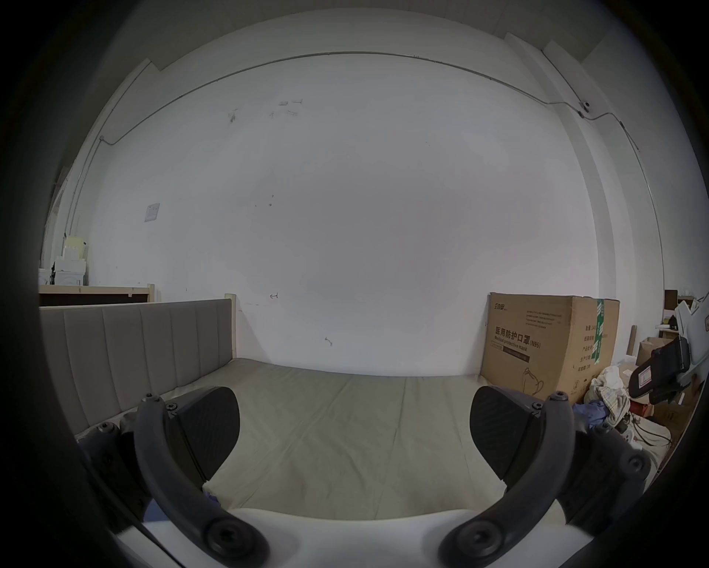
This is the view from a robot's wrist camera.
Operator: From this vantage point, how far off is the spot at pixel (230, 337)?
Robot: 1065 mm, roughly.
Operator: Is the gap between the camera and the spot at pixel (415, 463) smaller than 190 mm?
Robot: Nope.
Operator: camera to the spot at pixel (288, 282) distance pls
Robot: I'd say 1143 mm.
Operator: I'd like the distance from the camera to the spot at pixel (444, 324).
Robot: Around 1101 mm.
